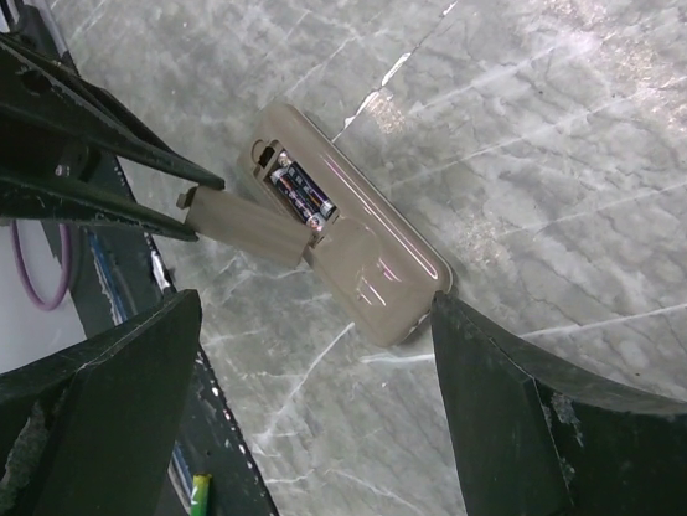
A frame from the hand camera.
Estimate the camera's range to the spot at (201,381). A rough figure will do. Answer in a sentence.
The camera is separated from the spot at (201,381) by 31 cm.
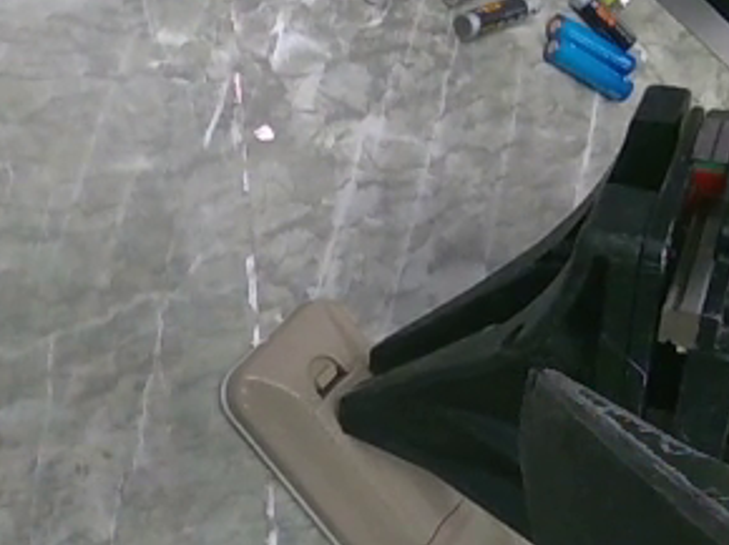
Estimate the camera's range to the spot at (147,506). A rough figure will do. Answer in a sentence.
The camera is separated from the spot at (147,506) by 28 cm.
